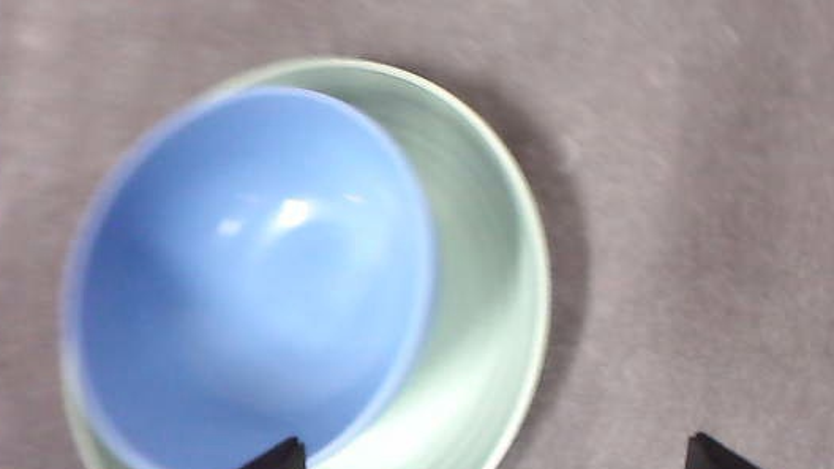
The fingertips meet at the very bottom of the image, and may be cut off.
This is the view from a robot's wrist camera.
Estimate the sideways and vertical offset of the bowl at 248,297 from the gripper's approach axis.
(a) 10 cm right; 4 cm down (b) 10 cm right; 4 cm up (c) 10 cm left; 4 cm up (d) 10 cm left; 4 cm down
(d)

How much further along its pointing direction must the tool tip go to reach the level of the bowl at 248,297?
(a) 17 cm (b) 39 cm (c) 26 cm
(a)

